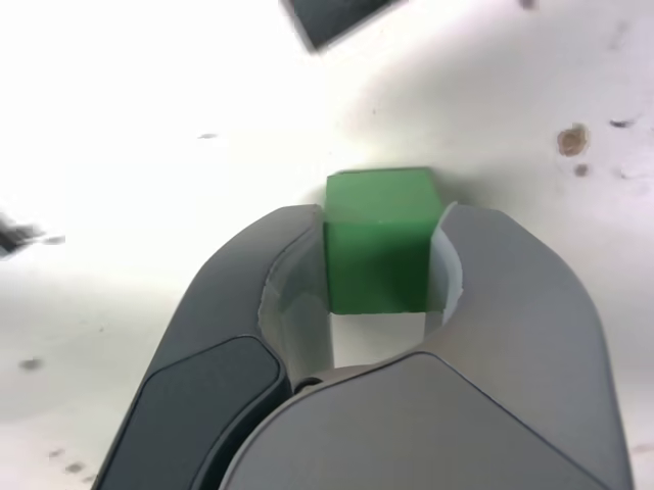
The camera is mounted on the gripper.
Need to know the nearer one: the green cube @ (376, 240) or the spot at pixel (166, 108). green cube @ (376, 240)
What is the depth value of the spot at pixel (235, 109) in millimeters? 159
Let me know the depth of the spot at pixel (34, 320). In millimeters, please. 228
Which of these two is further from the camera: the spot at pixel (199, 401), the spot at pixel (60, 255)? spot at pixel (60, 255)
Quick one: depth of the spot at pixel (402, 89) in millimeters? 152
Guess how far the spot at pixel (145, 166) is from the lens. In millimeters, please. 174
